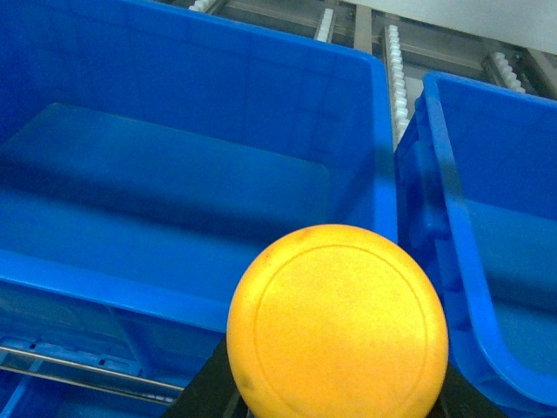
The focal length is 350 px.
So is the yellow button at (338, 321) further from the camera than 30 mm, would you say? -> Yes.
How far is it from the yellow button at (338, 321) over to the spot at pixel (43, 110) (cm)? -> 53.3
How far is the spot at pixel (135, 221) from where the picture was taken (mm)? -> 381
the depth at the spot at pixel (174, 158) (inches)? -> 17.4
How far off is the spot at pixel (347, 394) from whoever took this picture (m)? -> 0.060
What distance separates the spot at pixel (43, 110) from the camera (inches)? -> 17.9
